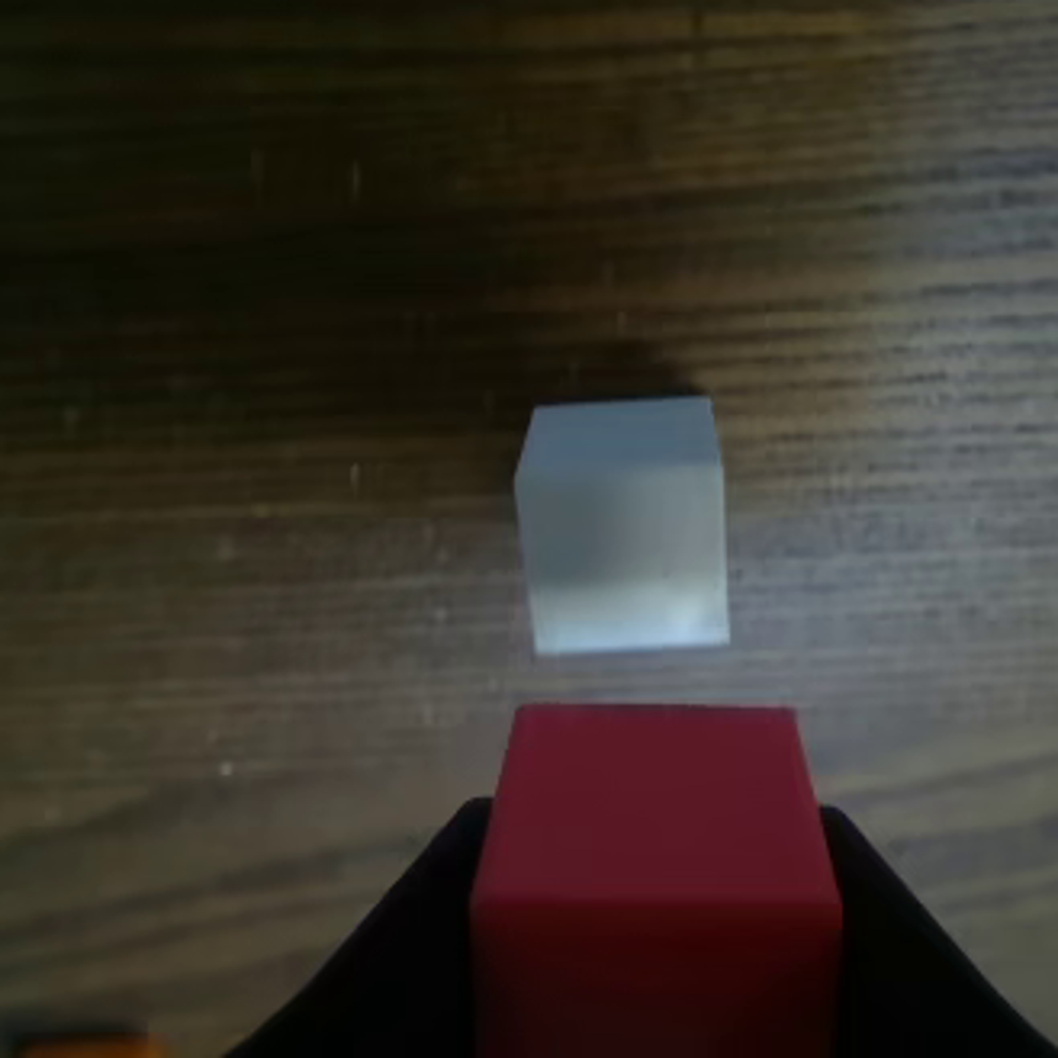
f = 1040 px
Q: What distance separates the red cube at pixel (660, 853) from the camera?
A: I'd estimate 8 centimeters.
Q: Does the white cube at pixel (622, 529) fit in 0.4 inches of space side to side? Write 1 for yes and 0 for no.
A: 0
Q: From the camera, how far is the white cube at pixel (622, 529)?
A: Estimated at 13 centimeters.
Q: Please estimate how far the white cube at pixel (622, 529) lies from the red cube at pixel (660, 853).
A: My estimate is 6 centimeters.
